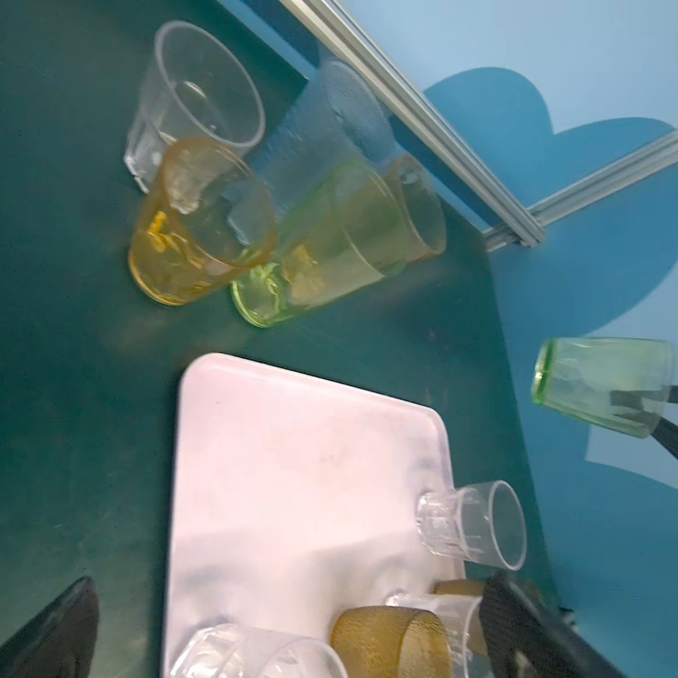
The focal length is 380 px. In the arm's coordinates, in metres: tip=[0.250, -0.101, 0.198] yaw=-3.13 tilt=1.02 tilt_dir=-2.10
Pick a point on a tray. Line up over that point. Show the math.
Tray: at (307, 462)
Where the gripper would land: (86, 553)
Offset right in the image ≈ 0.177 m
Offset up in the image ≈ 0.063 m
Image right, in the arm's axes = (cos(yaw), sin(yaw)) = (cos(-3.13), sin(-3.13)) = (-1.000, -0.012)
Image up, in the arm's axes = (-sin(yaw), cos(yaw)) = (0.012, -1.000)
Move = offset right * image right + offset up * image up = 0.177 * (-1.000, -0.012) + 0.063 * (0.012, -1.000) = (-0.176, -0.065) m
Goal = tip + move = (0.250, -0.101) + (-0.176, -0.065) = (0.074, -0.166) m
Length of the move = sqrt((-0.176)^2 + (-0.065)^2) = 0.188 m
Lined up before the move (within 0.02 m)? 0.188 >= 0.02, so no
